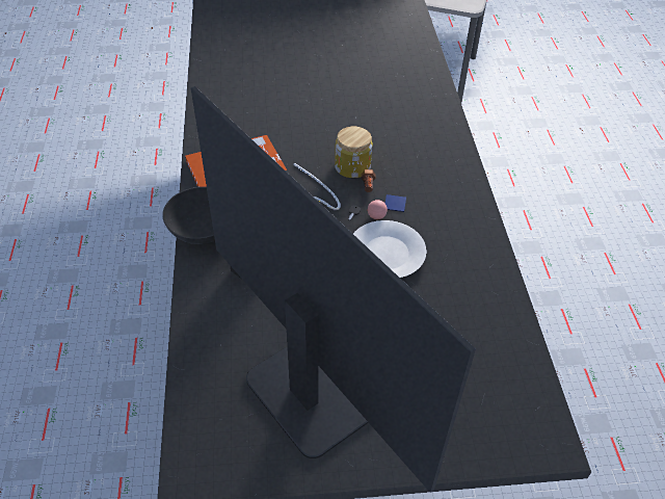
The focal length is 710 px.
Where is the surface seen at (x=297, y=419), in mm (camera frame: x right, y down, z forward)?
(-63, 305, 1272)

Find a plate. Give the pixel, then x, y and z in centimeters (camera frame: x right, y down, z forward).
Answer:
[394, 245], at (13.7, -0.8, 156.5)

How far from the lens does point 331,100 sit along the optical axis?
1923mm

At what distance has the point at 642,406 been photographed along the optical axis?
7.203ft

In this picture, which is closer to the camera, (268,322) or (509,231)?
(268,322)

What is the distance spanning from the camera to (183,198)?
1601 mm

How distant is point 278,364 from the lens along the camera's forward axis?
1349 millimetres

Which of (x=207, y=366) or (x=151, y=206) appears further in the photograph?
(x=151, y=206)

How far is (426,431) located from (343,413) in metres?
0.333

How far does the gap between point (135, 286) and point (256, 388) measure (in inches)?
51.09

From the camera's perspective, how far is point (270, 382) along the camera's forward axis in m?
1.323

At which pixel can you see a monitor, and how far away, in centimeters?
(329, 312), 105.5 centimeters

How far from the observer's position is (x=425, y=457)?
1014mm

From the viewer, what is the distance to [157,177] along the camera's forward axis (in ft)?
9.380

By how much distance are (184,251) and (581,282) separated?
1561mm

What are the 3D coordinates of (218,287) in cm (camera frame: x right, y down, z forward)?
(-23.9, 8.0, 148.4)

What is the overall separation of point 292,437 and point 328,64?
1.168 metres

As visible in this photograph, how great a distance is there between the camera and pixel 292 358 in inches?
47.78

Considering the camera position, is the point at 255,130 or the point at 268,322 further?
the point at 255,130

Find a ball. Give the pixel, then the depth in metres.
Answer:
(377,209), 1.591 metres
